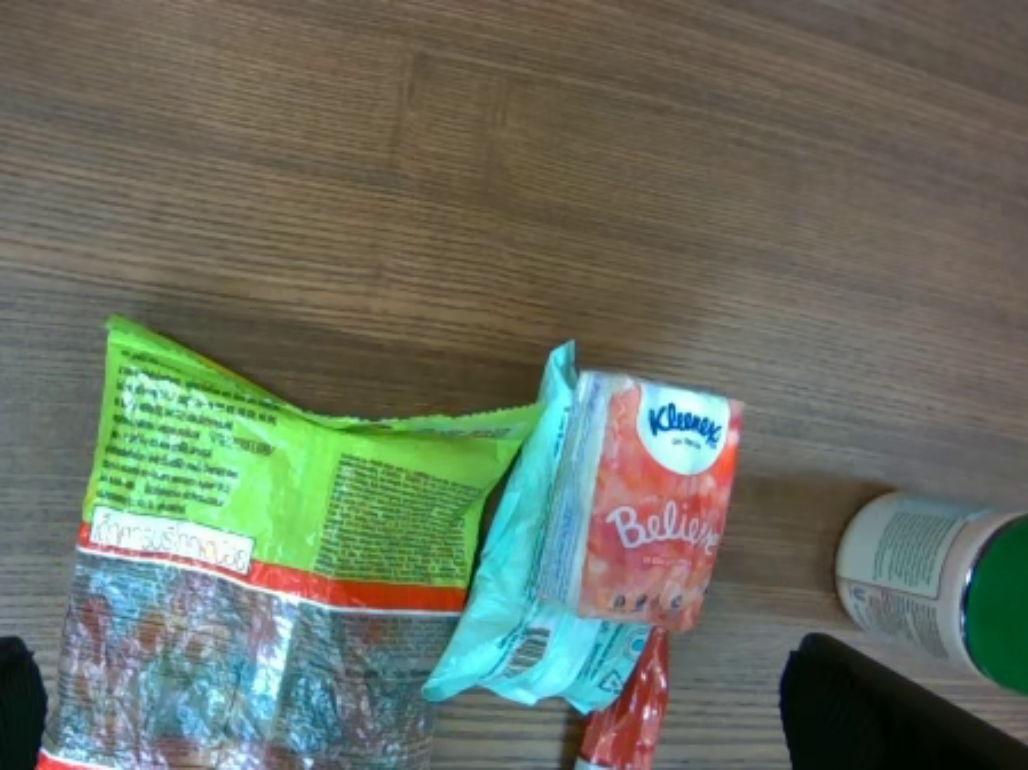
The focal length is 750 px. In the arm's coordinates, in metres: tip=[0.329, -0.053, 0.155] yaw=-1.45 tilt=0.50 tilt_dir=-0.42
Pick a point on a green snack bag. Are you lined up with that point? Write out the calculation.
Green snack bag: at (264, 619)
Where the gripper would land: (293, 507)
Gap right in the image ≈ -0.008 m
Gap up in the image ≈ -0.036 m
Image right, in the arm's axes = (cos(yaw), sin(yaw)) = (cos(-1.45), sin(-1.45)) = (0.121, -0.993)
Image up, in the arm's axes = (-sin(yaw), cos(yaw)) = (0.993, 0.121)
Move = gap right * image right + gap up * image up = -0.008 * (0.121, -0.993) + (-0.036) * (0.993, 0.121) = (-0.037, 0.004) m
Goal = tip + move = (0.329, -0.053) + (-0.037, 0.004) = (0.292, -0.049) m
Distance to move = sqrt((-0.037)^2 + 0.004^2) = 0.037 m
Lined up (within 0.02 m)? 0.037 >= 0.02, so no
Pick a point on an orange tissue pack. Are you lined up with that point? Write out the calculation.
Orange tissue pack: at (655, 496)
Where the gripper would land: (293, 507)
Gap right in the image ≈ 0.101 m
Gap up in the image ≈ 0.006 m
Image right, in the arm's axes = (cos(yaw), sin(yaw)) = (cos(-1.45), sin(-1.45)) = (0.121, -0.993)
Image up, in the arm's axes = (-sin(yaw), cos(yaw)) = (0.993, 0.121)
Move = gap right * image right + gap up * image up = 0.101 * (0.121, -0.993) + 0.006 * (0.993, 0.121) = (0.018, -0.100) m
Goal = tip + move = (0.329, -0.053) + (0.018, -0.100) = (0.347, -0.153) m
Distance to move = sqrt(0.018^2 + (-0.100)^2) = 0.102 m
Lined up (within 0.02 m)? 0.102 >= 0.02, so no
